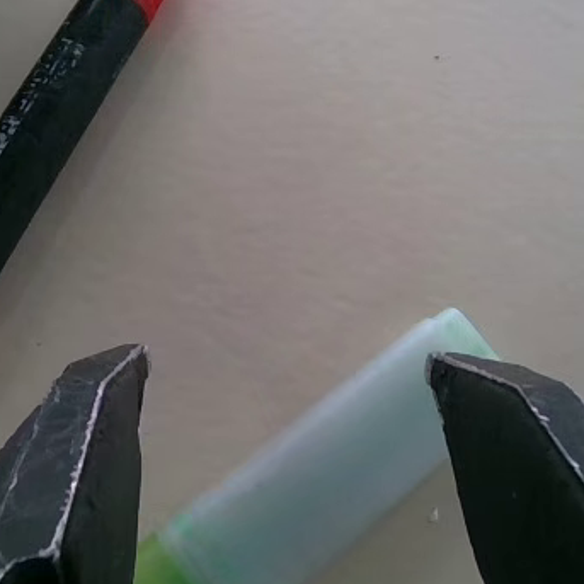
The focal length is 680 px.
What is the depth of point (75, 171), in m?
0.16
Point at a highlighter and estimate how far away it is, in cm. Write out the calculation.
Location: (307, 486)
Endpoints: (269, 443), (349, 545)
Span in pixels = √((349 − 269)² + (545 − 443)²) = 130 px
Real span ≈ 2.4 cm
Depth = focal length × real span ÷ span in pixels = 680 × 2.4 ÷ 130 = 12.6 cm
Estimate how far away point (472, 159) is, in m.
0.16
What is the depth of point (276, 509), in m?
0.13
